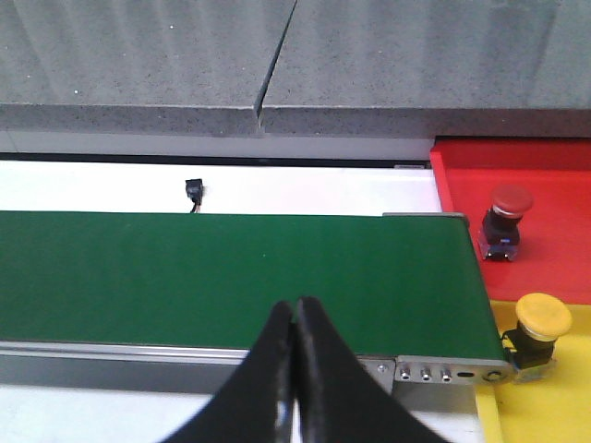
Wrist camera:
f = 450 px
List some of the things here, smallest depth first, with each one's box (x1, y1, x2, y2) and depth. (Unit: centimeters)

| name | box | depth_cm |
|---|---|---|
| yellow and black knob | [503, 293, 573, 369] | 33.3 |
| yellow tray | [476, 301, 591, 443] | 35.8 |
| green board | [0, 211, 503, 360] | 37.1 |
| red tray | [430, 138, 591, 305] | 47.0 |
| small black connector | [186, 178, 204, 213] | 57.3 |

